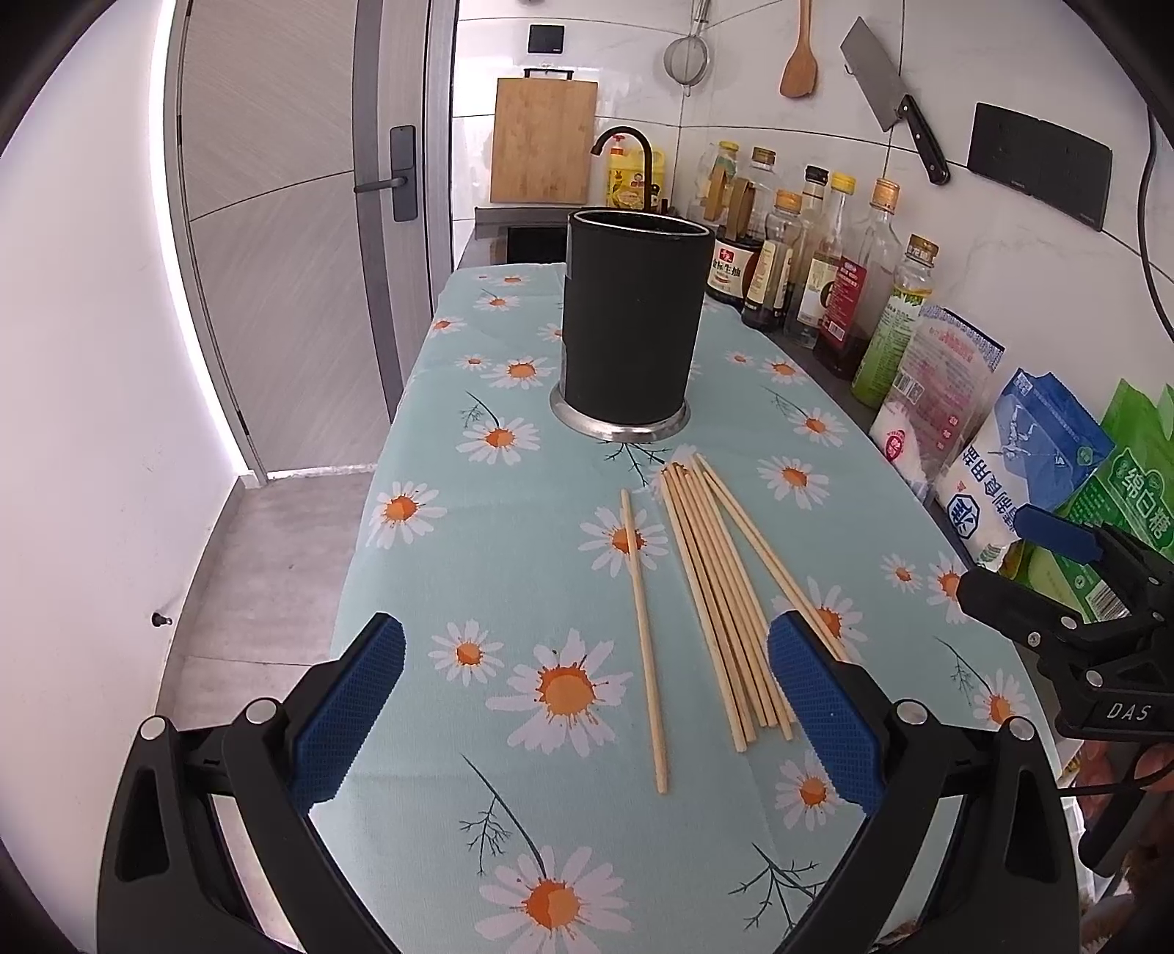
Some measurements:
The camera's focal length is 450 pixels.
Question: Give me the width of the upright black cylindrical holder at (632, 323), please. (in centimetres) Number only.
Answer: 10.0

Question: How much is the distance from the daisy-print turquoise tablecloth at (469, 558) to the upright black cylindrical holder at (632, 323), in centimetres? Number only.
Answer: 18.5

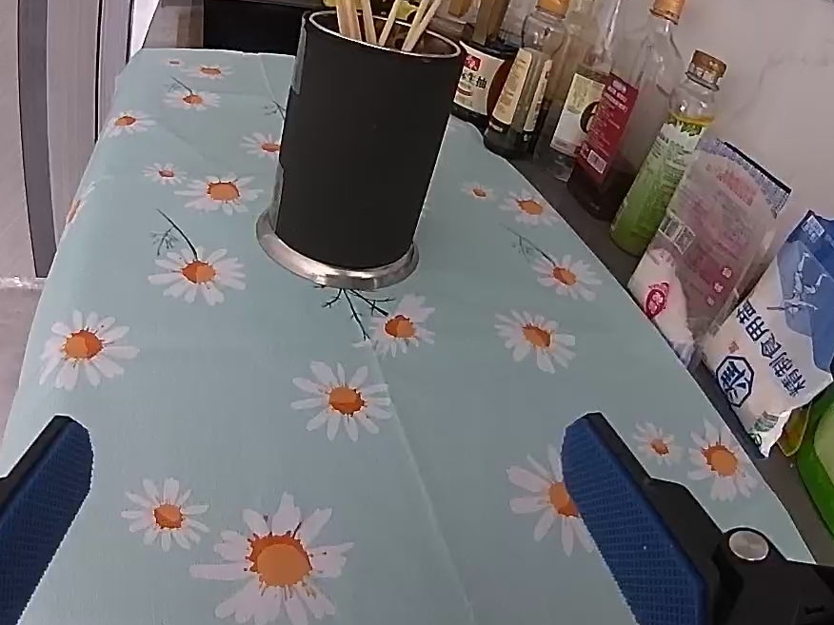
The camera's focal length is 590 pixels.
Question: Give me the width of the black utensil holder at (355, 146), please. (in centimetres) Number only.
Answer: 9.9

Question: How much is the distance from the daisy-print tablecloth at (231, 382) to the black utensil holder at (355, 146), in centimetres? Number only.
Answer: 15.5

